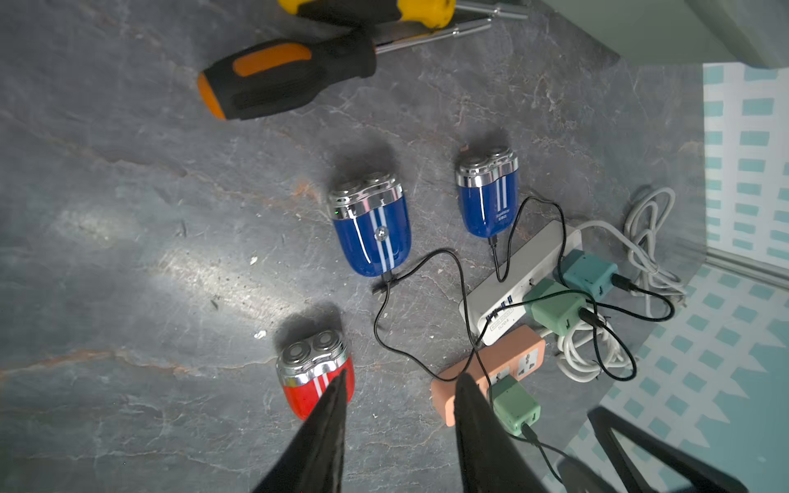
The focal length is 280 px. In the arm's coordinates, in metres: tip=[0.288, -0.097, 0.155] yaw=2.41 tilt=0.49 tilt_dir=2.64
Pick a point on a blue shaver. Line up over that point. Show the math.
Blue shaver: at (368, 202)
Spot straight below the gripper: (314, 249)
Gap right in the picture ≈ 0.033 m
Gap up in the picture ≈ 0.036 m
Picture right, in the arm's axes = (cos(yaw), sin(yaw)) = (cos(2.41), sin(2.41)) = (-0.744, 0.668)
Picture up, in the arm's axes = (-sin(yaw), cos(yaw)) = (-0.668, -0.744)
Move = gap right × picture right + gap up × picture up = 0.033 × (-0.744, 0.668) + 0.036 × (-0.668, -0.744) = (-0.049, -0.005) m
Target = tip + move = (0.288, -0.097) + (-0.049, -0.005) = (0.239, -0.102) m
Distance to move = √((-0.049)² + (-0.005)²) = 0.049 m
Lined up already (within 0.02 m)? 0.049 ≥ 0.02, so no
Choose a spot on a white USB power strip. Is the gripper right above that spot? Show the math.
White USB power strip: at (532, 262)
Spot straight below the gripper: (314, 249)
Gap right in the picture ≈ 0.223 m
Gap up in the picture ≈ -0.050 m
Picture right, in the arm's axes = (cos(yaw), sin(yaw)) = (cos(2.41), sin(2.41)) = (-0.744, 0.668)
Picture up, in the arm's axes = (-sin(yaw), cos(yaw)) = (-0.668, -0.744)
Move = gap right × picture right + gap up × picture up = 0.223 × (-0.744, 0.668) + (-0.050) × (-0.668, -0.744) = (-0.133, 0.186) m
Target = tip + move = (0.288, -0.097) + (-0.133, 0.186) = (0.155, 0.089) m
Distance to move = √((-0.133)² + 0.186²) = 0.229 m
Lined up (within 0.02 m)? 0.229 ≥ 0.02, so no
